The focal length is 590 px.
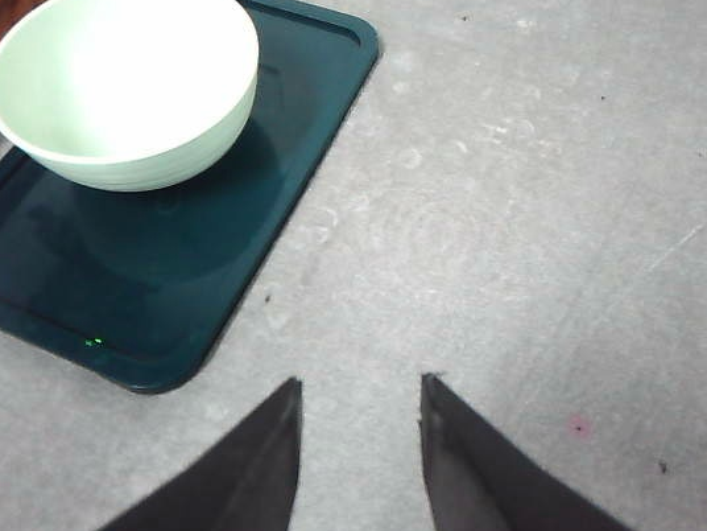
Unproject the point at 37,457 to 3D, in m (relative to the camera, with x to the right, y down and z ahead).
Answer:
(-0.137, 0.083, 0.264)

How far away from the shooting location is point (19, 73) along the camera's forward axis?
307mm

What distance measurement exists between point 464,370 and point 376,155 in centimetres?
13.5

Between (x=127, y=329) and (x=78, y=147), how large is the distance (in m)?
0.11

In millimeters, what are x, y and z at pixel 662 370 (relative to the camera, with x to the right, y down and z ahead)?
(145, 49, 281)

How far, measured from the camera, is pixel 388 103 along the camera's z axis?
364mm

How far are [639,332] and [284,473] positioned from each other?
240 millimetres

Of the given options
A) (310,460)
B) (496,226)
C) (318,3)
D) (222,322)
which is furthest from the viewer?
(318,3)

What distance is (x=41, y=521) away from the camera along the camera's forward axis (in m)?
0.25

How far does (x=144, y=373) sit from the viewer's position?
273 mm

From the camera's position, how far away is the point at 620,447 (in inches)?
10.40

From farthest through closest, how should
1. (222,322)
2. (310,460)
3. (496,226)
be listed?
(496,226) → (222,322) → (310,460)

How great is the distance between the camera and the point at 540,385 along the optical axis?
0.913 ft

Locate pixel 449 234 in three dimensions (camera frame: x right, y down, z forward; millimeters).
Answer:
(51, -17, 318)

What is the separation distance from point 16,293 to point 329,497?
18.3 cm

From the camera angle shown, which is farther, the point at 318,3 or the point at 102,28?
the point at 318,3

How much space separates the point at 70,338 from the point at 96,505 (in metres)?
0.08

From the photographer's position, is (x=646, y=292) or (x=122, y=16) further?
(x=122, y=16)

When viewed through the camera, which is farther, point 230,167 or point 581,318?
point 230,167

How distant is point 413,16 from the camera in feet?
1.32

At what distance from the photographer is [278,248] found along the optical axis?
31.4 centimetres

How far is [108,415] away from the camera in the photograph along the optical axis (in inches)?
10.75

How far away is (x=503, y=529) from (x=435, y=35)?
0.37m
